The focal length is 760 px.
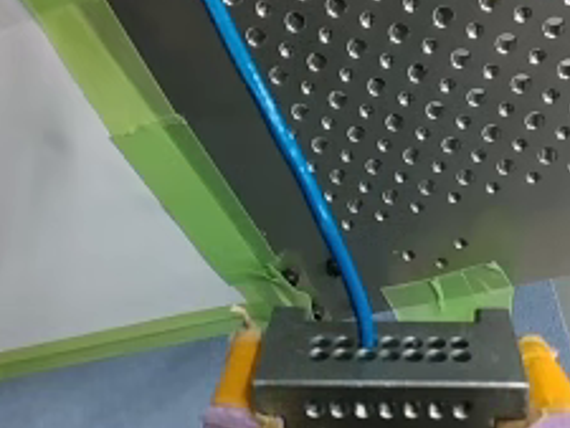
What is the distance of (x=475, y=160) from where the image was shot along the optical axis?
0.354 meters

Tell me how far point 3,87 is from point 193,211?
0.109m

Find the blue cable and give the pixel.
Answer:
[272,122]

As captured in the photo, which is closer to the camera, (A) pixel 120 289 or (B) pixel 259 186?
(B) pixel 259 186

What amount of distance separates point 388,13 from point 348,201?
106mm

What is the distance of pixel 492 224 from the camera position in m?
0.376

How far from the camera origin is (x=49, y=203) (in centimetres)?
44.9

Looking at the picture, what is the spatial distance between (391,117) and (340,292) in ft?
0.404

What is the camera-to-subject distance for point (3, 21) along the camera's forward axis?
373mm

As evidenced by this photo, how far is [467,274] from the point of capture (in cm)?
40.2

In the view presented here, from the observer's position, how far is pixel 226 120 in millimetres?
375

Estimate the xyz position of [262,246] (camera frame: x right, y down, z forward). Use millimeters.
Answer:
(-13, 18, 427)

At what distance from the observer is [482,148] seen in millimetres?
347

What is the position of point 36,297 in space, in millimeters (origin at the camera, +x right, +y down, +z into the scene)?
(-158, 54, 515)

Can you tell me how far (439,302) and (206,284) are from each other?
0.462ft

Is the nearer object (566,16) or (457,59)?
(566,16)

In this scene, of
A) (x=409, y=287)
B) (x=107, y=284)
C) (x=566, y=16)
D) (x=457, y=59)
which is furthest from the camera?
(x=107, y=284)

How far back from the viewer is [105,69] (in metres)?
0.374

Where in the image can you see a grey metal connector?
(386, 376)
